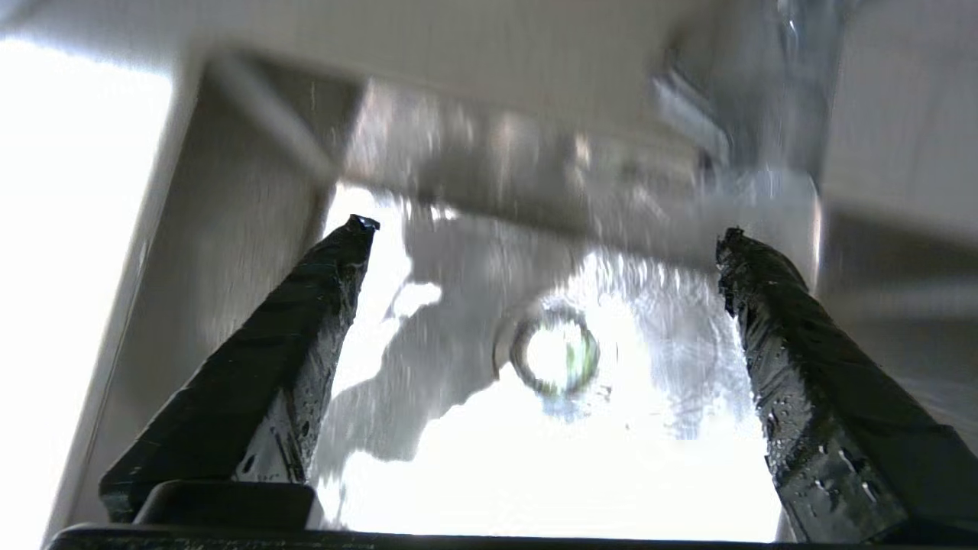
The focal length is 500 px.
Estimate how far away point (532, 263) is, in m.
0.483
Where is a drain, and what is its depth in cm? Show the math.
Position in the image: (554, 351)
Edges: (532, 312), (575, 393)
Size in the image = sqrt((575 - 532)**2 + (393 - 312)**2) = 92 px
Actual size ~ 8.8 cm
Distance from the camera = focal length * actual size / size in the image = 500 * 8.8 / 92 = 47.8 cm
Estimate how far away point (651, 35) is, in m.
0.266
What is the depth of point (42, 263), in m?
0.249
